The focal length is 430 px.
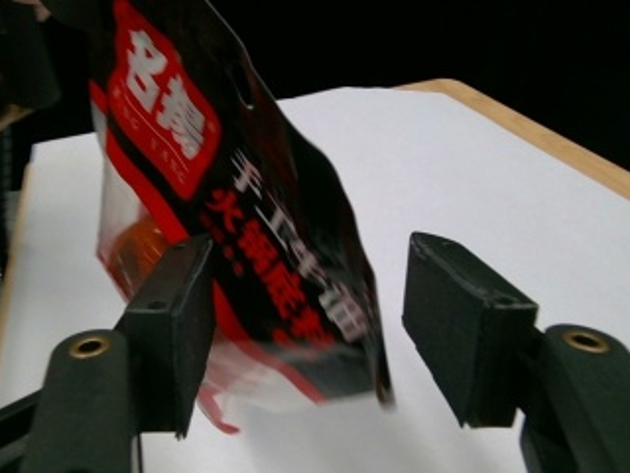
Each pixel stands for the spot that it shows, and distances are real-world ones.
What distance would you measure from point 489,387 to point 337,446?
172 millimetres

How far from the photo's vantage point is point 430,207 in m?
0.385

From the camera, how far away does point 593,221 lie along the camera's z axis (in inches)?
14.66

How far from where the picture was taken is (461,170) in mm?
431

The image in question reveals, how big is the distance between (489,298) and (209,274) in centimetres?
5.4

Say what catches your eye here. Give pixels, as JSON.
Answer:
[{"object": "packet", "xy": [252, 227]}]

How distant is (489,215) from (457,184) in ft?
0.161

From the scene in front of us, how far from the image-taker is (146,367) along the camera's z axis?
0.065m

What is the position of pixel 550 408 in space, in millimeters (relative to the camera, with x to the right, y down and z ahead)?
(34, 25, 66)

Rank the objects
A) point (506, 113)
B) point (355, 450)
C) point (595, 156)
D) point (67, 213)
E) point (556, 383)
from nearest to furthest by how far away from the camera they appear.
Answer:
point (556, 383) < point (355, 450) < point (67, 213) < point (595, 156) < point (506, 113)

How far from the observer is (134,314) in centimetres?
6.3

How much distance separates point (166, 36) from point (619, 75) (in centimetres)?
163.3

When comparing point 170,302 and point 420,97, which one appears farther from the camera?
point 420,97

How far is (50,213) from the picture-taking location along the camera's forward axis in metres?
0.367

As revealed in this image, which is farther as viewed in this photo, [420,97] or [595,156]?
[420,97]

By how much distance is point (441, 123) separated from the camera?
507 mm

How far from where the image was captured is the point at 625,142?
1450 millimetres

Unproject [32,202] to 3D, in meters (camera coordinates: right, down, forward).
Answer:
(-0.267, -0.033, 0.380)
